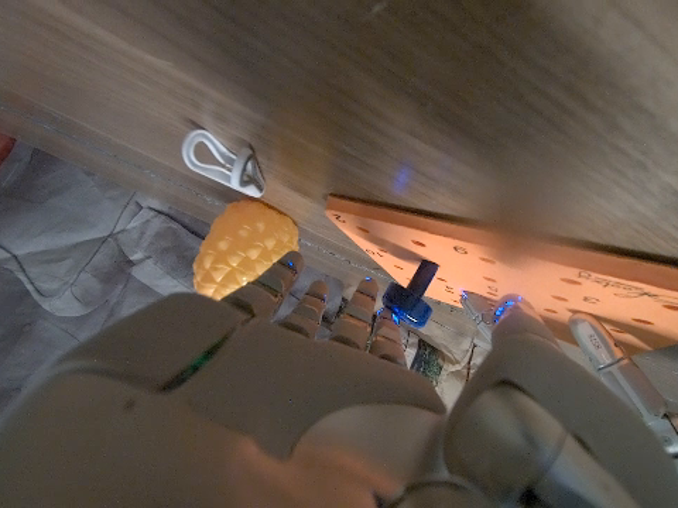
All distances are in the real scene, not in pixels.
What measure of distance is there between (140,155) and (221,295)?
0.497ft

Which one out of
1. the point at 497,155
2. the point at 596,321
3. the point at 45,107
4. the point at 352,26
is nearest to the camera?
the point at 352,26

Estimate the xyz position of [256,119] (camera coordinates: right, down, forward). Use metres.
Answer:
(-0.037, -0.056, 0.148)

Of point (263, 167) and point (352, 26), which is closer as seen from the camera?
point (352, 26)

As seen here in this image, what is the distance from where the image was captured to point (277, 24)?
0.09 meters

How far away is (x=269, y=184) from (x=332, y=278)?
1.478 ft

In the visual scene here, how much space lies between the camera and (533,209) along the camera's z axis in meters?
0.12

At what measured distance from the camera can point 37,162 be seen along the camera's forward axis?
58.1 centimetres

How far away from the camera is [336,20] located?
0.267 feet

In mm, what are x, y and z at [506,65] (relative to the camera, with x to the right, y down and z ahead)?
(40, -41, 72)

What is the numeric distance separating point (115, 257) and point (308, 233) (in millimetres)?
434

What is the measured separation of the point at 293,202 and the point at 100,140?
20.6 centimetres

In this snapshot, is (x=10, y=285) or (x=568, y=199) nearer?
(x=568, y=199)

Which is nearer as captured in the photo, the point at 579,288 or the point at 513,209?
the point at 513,209

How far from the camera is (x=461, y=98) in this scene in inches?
3.40

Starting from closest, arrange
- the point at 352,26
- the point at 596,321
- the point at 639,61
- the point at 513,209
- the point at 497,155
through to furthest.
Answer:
1. the point at 639,61
2. the point at 352,26
3. the point at 497,155
4. the point at 513,209
5. the point at 596,321

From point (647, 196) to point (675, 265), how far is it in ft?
0.17

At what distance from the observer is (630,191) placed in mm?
90

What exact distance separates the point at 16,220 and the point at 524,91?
2.472ft

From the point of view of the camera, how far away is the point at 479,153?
104mm

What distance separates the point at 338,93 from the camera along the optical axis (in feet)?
0.35

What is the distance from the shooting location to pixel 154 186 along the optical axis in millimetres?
458

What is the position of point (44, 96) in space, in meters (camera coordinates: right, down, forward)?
(-0.215, -0.107, 0.256)
